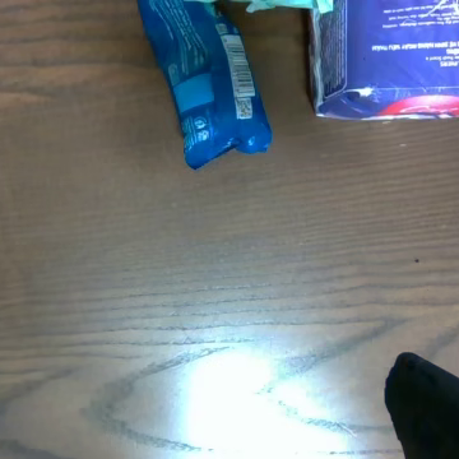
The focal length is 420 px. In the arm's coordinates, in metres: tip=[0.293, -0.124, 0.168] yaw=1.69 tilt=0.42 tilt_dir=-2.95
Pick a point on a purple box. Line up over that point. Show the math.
Purple box: pixel (417, 58)
Going straight down, the gripper lands at: (193, 272)
Gap right in the picture: about 0.112 m
Gap up in the picture: about 0.119 m
Picture right, in the arm's axes = (cos(yaw), sin(yaw)) = (cos(1.69), sin(1.69)) = (-0.119, 0.993)
Picture up, in the arm's axes = (-sin(yaw), cos(yaw)) = (-0.993, -0.119)
Move = gap right * picture right + gap up * picture up = 0.112 * (-0.119, 0.993) + 0.119 * (-0.993, -0.119) = (-0.131, 0.097) m
Target = tip + move = (0.293, -0.124) + (-0.131, 0.097) = (0.162, -0.027) m
Distance to move = sqrt((-0.131)^2 + 0.097^2) = 0.163 m
Already lined up (within 0.02 m)? 0.163 >= 0.02, so no
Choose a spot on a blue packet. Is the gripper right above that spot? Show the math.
Blue packet: pixel (196, 40)
Going straight down, the gripper lands at: (193, 272)
Gap right in the picture: about 0.000 m
Gap up in the picture: about 0.136 m
Picture right, in the arm's axes = (cos(yaw), sin(yaw)) = (cos(1.69), sin(1.69)) = (-0.119, 0.993)
Picture up, in the arm's axes = (-sin(yaw), cos(yaw)) = (-0.993, -0.119)
Move = gap right * picture right + gap up * picture up = 0.000 * (-0.119, 0.993) + 0.136 * (-0.993, -0.119) = (-0.135, -0.016) m
Target = tip + move = (0.293, -0.124) + (-0.135, -0.016) = (0.158, -0.140) m
Distance to move = sqrt((-0.135)^2 + (-0.016)^2) = 0.136 m
Lined up (within 0.02 m)? 0.136 >= 0.02, so no
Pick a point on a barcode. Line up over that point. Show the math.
Barcode: pixel (232, 45)
Going straight down, the gripper lands at: (193, 272)
Gap right in the picture: about 0.021 m
Gap up in the picture: about 0.133 m
Picture right, in the arm's axes = (cos(yaw), sin(yaw)) = (cos(1.69), sin(1.69)) = (-0.119, 0.993)
Picture up, in the arm's axes = (-sin(yaw), cos(yaw)) = (-0.993, -0.119)
Move = gap right * picture right + gap up * picture up = 0.021 * (-0.119, 0.993) + 0.133 * (-0.993, -0.119) = (-0.135, 0.005) m
Target = tip + move = (0.293, -0.124) + (-0.135, 0.005) = (0.158, -0.119) m
Distance to move = sqrt((-0.135)^2 + 0.005^2) = 0.135 m
Already lined up (within 0.02 m)? 0.135 >= 0.02, so no
